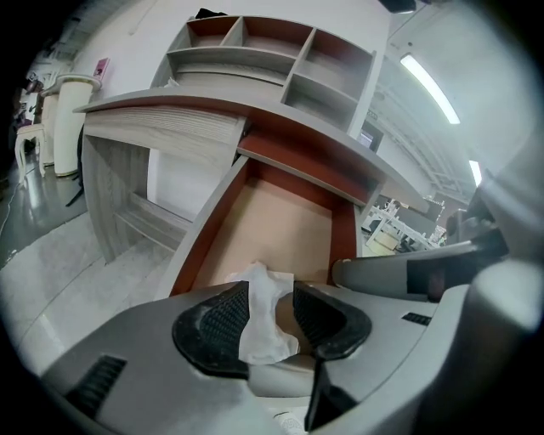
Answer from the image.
Prompt: From where the camera stands, is pixel [376, 247] or the pulled-out desk drawer located at [280, 222] closer? Reply in plain English.
Response: the pulled-out desk drawer located at [280, 222]

Prompt: From where the camera stands, is pixel [288, 189] or pixel [252, 258] closer? Reply in plain English.
Response: pixel [252, 258]

Prompt: From where the camera stands, is pixel [341, 270] or pixel [335, 225] closer? Reply in plain English.
Response: pixel [341, 270]

Prompt: Report the depth value at pixel [274, 200]. Reply in plain English.
Response: Depth: 216 mm.

